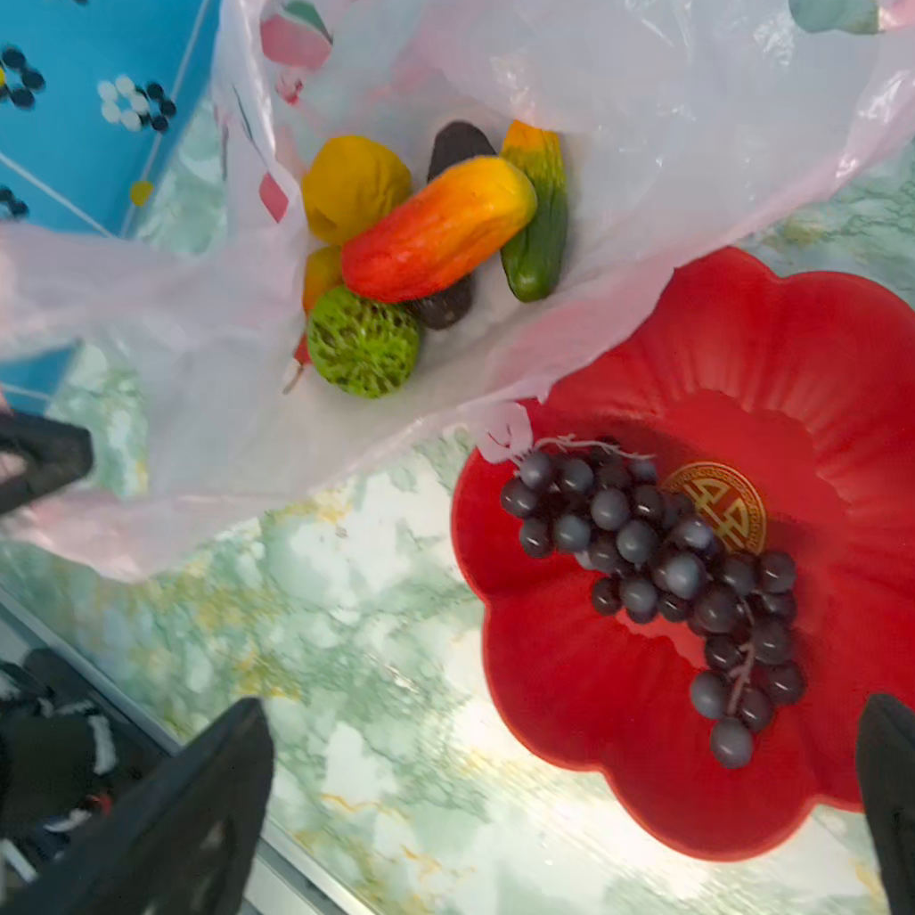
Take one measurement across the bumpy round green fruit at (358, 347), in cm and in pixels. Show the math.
Real size ≈ 5.8 cm
Edges: (344, 391), (374, 301)
Size in the image = √((374 - 344)² + (391 - 301)²) = 95 px
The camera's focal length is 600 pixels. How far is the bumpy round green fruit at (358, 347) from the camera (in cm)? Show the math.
Distance = focal length · real size / size in the image = 600 · 5.8 / 95 = 36.6 cm
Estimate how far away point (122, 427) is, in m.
0.525
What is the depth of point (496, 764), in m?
0.331
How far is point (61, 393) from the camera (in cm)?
56.8
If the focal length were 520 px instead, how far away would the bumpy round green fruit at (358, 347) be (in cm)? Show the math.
Distance = focal length · real size / size in the image = 520 · 5.8 / 95 = 31.7 cm
